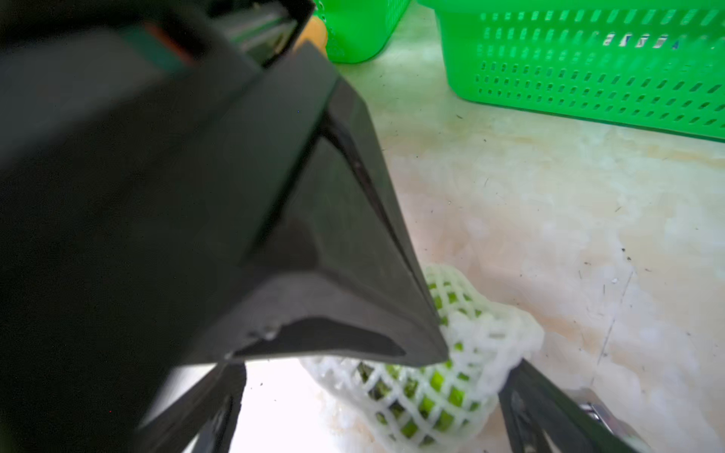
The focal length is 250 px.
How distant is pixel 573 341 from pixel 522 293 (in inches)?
1.27

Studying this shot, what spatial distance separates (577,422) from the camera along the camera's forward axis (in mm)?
63

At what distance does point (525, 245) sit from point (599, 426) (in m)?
0.123

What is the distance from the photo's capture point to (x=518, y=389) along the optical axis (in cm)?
8.6

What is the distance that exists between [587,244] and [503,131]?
10.4 cm

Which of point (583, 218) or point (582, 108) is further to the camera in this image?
point (582, 108)

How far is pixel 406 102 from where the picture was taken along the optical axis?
259mm

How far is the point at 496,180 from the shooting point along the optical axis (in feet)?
0.648

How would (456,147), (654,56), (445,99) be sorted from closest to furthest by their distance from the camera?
(654,56) < (456,147) < (445,99)

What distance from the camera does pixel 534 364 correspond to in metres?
0.142

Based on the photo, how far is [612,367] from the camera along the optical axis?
0.134 metres

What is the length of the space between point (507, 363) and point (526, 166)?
16.0 centimetres

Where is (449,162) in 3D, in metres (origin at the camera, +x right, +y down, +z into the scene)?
(0.071, -0.048, 0.215)

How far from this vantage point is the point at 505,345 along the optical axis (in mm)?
85

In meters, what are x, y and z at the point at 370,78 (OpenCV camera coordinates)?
(0.006, -0.152, 0.289)

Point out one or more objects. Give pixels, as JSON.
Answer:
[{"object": "net", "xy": [452, 376]}]

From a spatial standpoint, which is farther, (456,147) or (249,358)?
(456,147)

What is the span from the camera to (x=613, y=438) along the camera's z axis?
60 mm
